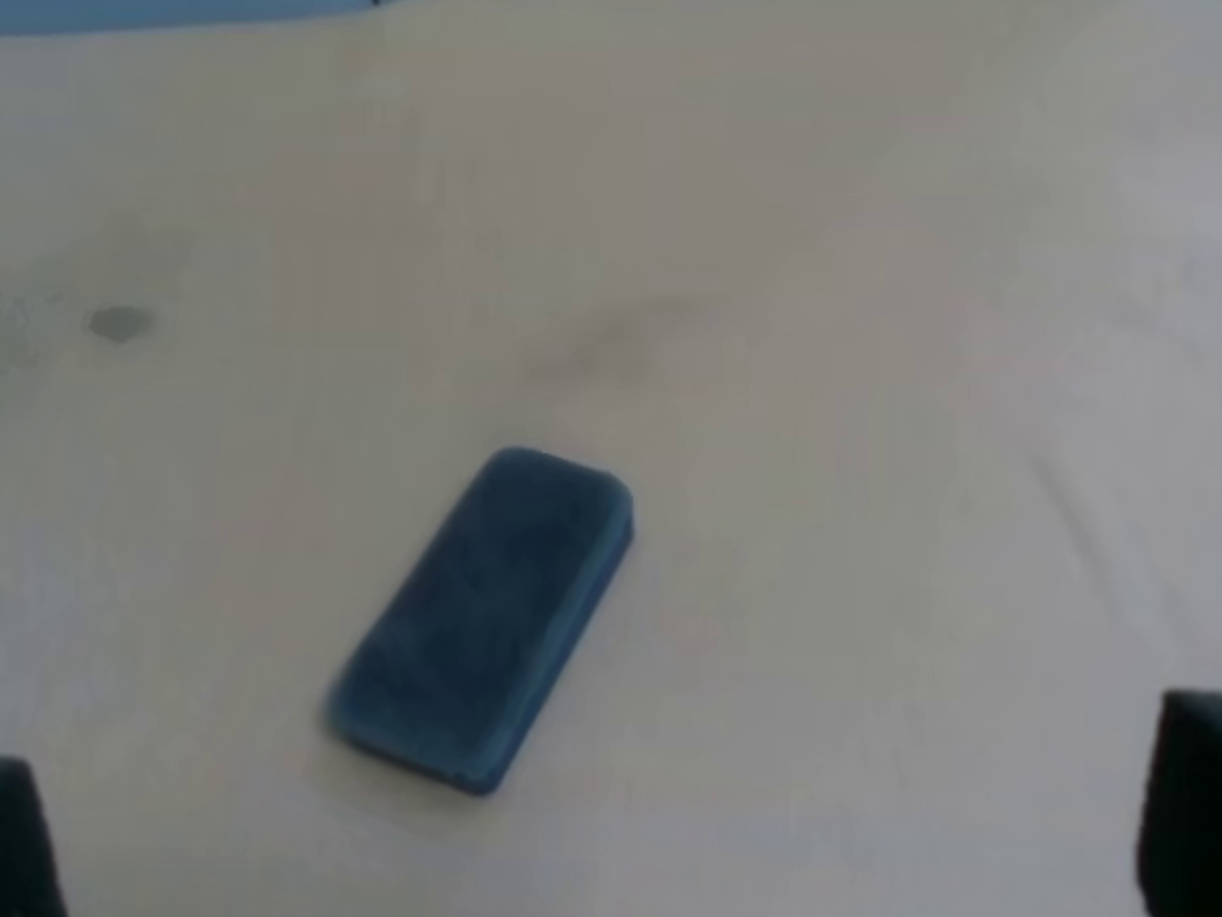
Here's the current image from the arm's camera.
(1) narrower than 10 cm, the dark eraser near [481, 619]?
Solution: Yep
